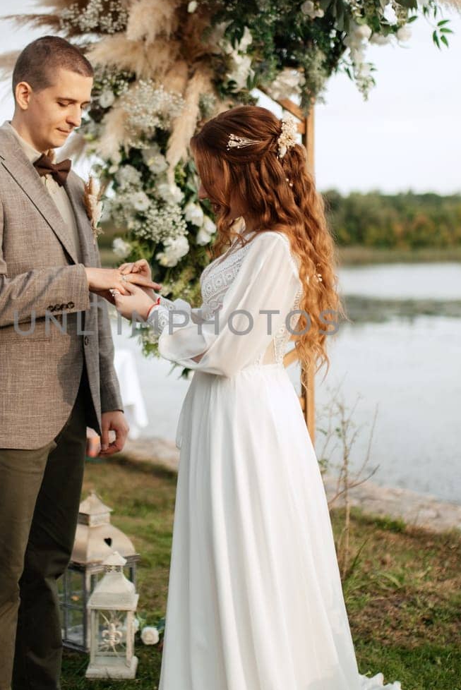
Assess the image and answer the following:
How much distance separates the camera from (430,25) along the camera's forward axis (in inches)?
133

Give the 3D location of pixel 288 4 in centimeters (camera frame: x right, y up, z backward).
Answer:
(24, 139, -344)

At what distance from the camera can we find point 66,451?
101 inches

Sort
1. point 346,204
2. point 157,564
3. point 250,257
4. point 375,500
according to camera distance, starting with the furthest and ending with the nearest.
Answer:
point 346,204
point 375,500
point 157,564
point 250,257

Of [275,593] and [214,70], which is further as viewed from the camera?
[214,70]

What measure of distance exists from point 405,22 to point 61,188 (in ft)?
5.67

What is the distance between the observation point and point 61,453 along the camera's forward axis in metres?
2.56

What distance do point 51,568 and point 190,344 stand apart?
36.1 inches

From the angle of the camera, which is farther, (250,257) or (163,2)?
(163,2)

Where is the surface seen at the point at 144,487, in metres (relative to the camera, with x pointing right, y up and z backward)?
(-0.64, -1.05, -6.25)

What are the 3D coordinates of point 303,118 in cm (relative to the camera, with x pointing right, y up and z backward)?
(34, 106, -396)

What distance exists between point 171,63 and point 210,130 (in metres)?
1.63

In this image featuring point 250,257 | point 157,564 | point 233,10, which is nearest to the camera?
point 250,257

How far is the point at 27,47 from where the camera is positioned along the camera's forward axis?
2365 millimetres

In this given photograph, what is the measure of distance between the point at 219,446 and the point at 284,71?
223cm

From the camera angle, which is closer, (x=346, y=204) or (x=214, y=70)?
(x=214, y=70)

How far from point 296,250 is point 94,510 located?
1.68 metres

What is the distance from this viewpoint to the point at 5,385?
2.26 meters

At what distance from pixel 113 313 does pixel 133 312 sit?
2.42m

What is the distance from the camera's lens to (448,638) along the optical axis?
356 cm

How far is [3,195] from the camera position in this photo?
7.31 feet

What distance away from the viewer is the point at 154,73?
3.75m

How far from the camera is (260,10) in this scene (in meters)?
3.53
